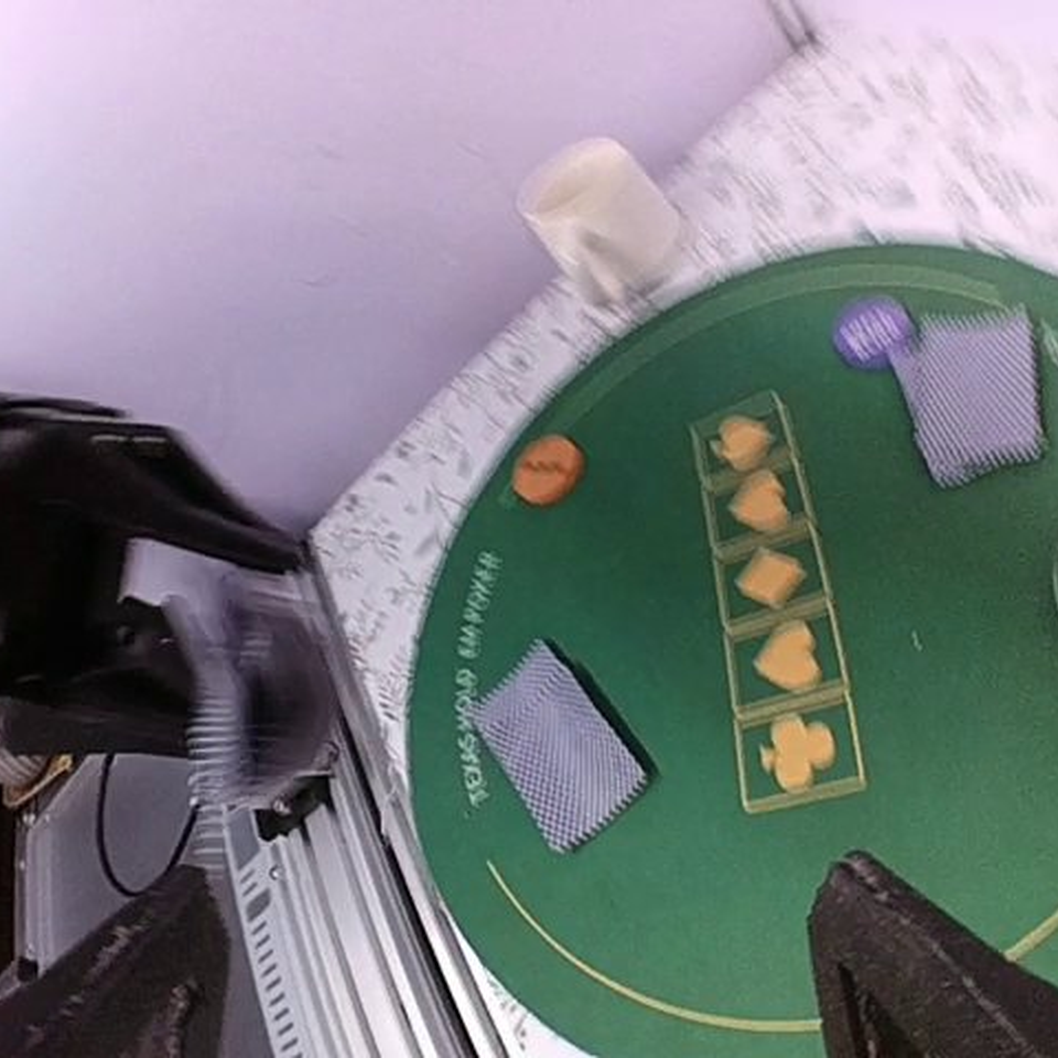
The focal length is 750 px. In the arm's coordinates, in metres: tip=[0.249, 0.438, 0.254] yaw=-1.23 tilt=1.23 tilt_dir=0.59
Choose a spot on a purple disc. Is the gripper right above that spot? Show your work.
Purple disc: at (873, 325)
Spot straight below the gripper: (865, 968)
Offset right in the picture ≈ 0.105 m
Offset up in the picture ≈ 0.312 m
Picture right, in the arm's axes = (cos(yaw), sin(yaw)) = (cos(-1.23), sin(-1.23)) = (0.334, -0.942)
Picture up, in the arm's axes = (-sin(yaw), cos(yaw)) = (0.942, 0.334)
Move = offset right × picture right + offset up × picture up = 0.105 × (0.334, -0.942) + 0.312 × (0.942, 0.334) = (0.329, 0.005) m
Target = tip + move = (0.249, 0.438) + (0.329, 0.005) = (0.578, 0.443) m
Length of the move = √(0.329² + 0.005²) = 0.329 m
Lined up (within 0.02 m)? 0.329 ≥ 0.02, so no
